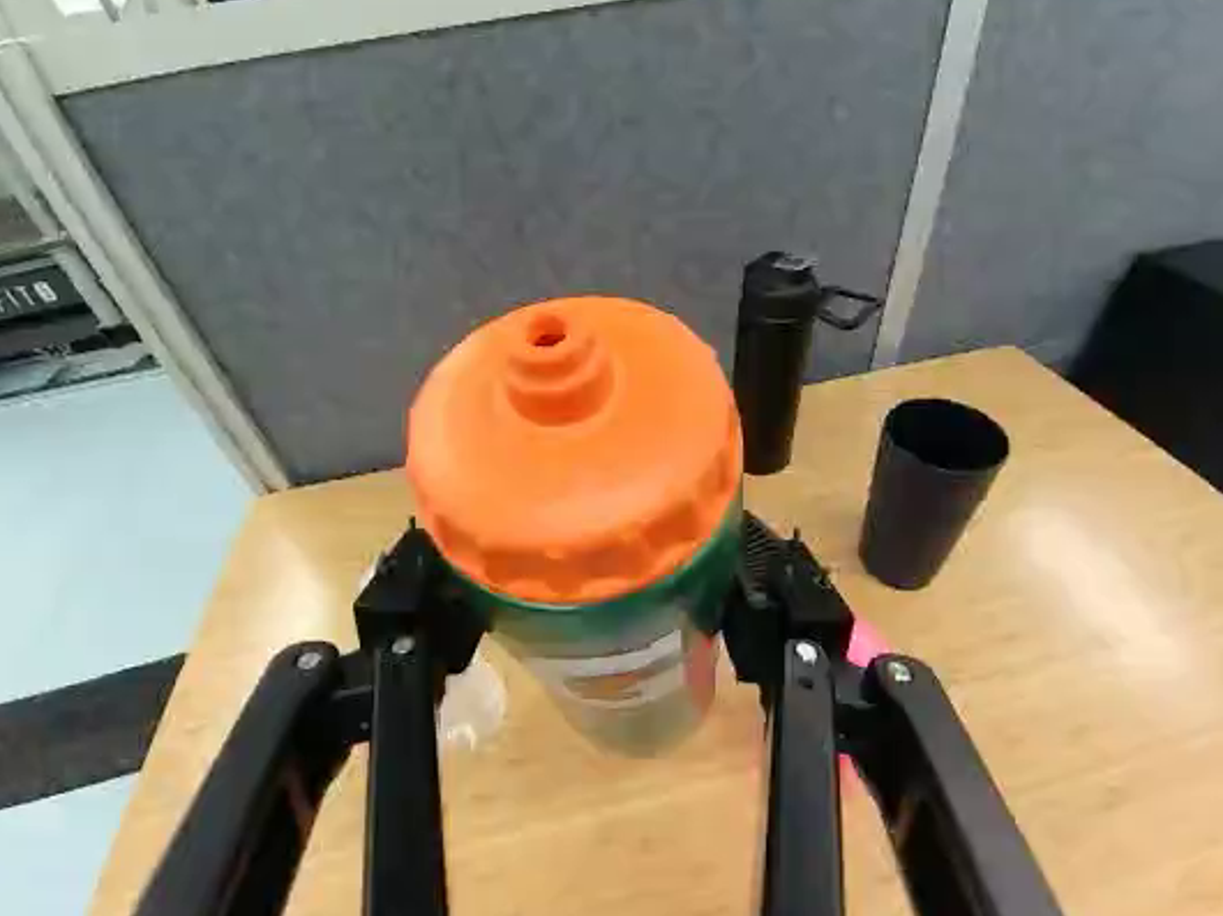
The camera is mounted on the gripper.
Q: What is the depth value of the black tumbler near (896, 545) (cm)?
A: 47.6 cm
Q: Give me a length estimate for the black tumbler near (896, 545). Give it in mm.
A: 171 mm
